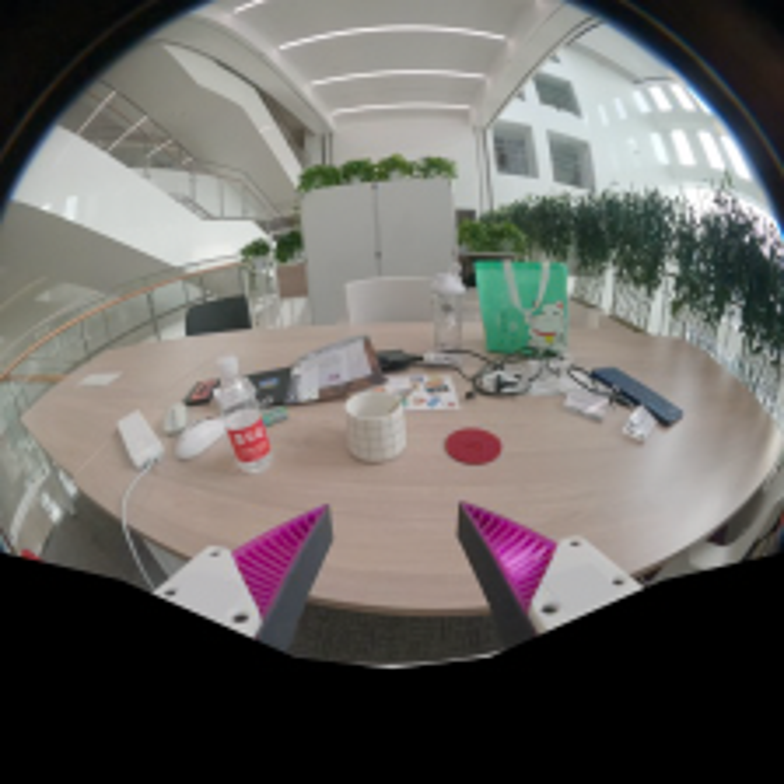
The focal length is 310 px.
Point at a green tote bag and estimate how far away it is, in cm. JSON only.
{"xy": [509, 306], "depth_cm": 74.0}
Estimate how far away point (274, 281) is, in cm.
320.1
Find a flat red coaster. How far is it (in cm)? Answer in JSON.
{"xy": [474, 446], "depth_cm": 46.0}
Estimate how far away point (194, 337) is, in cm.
118.4
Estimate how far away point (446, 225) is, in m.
2.63
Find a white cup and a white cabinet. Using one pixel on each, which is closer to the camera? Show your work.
White cup: at (376, 425), depth ~ 41.1 cm
White cabinet: at (379, 239), depth ~ 273.2 cm
Comparison: 41.1 < 273.2
Closer to the camera: white cup
